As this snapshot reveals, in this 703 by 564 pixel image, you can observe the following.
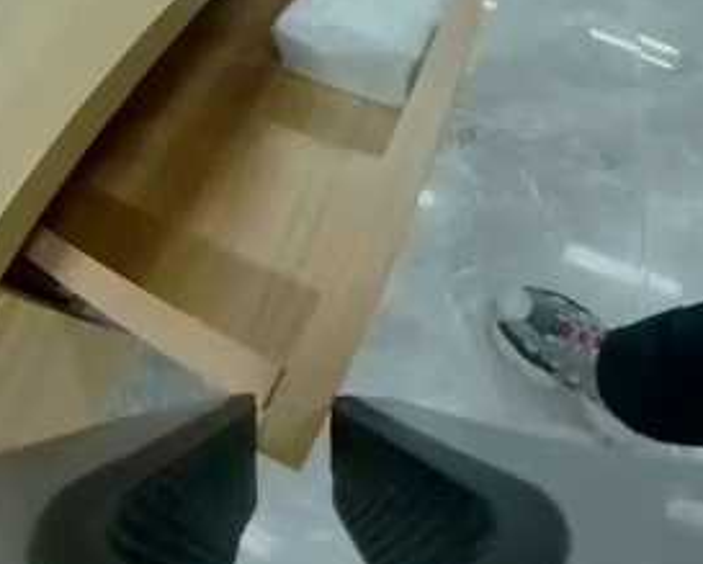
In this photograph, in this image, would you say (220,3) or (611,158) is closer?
(220,3)

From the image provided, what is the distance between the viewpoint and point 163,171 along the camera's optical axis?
0.689 ft

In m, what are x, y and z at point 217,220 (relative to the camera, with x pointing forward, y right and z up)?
(0.189, -0.068, 0.031)

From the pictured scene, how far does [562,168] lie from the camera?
59.5 centimetres

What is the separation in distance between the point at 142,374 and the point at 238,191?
0.431 metres

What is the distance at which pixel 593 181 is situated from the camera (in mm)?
588

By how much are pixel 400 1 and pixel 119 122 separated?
7.92 inches

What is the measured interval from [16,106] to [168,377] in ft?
1.521

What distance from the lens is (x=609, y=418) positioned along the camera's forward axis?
1.612ft

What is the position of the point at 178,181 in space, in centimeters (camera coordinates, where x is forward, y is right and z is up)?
(20.7, -10.1, 5.7)

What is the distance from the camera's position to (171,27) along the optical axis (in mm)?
136

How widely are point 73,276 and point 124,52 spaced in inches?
3.77

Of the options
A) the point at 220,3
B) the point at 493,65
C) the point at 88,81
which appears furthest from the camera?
the point at 493,65

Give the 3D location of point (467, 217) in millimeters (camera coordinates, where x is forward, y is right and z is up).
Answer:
(575, 174, 92)

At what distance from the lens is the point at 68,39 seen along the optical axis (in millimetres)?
128

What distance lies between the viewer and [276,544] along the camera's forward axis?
1.496 ft

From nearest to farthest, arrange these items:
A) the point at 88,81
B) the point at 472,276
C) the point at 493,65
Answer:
the point at 88,81
the point at 472,276
the point at 493,65

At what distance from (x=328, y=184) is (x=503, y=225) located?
0.436 metres

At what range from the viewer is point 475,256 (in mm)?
558

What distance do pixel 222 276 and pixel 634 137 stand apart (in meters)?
0.767

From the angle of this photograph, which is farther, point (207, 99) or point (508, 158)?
point (508, 158)

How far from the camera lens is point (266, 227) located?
175mm

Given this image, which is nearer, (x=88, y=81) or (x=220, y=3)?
(x=88, y=81)
